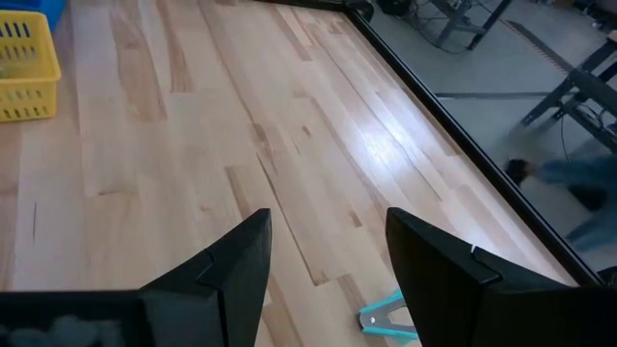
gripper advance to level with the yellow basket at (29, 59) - 272 millimetres
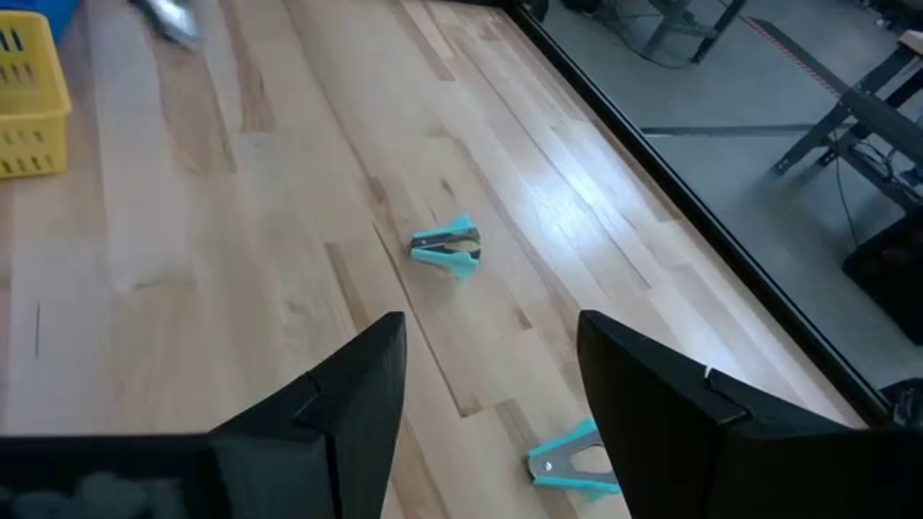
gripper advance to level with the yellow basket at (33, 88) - 269 millimetres
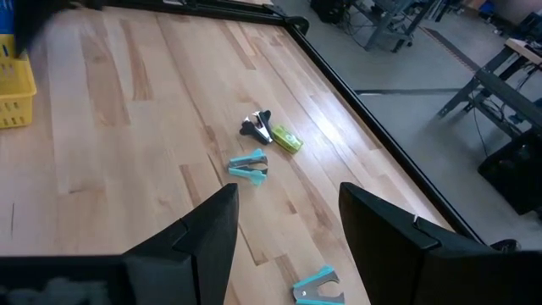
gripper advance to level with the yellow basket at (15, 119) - 207 millimetres
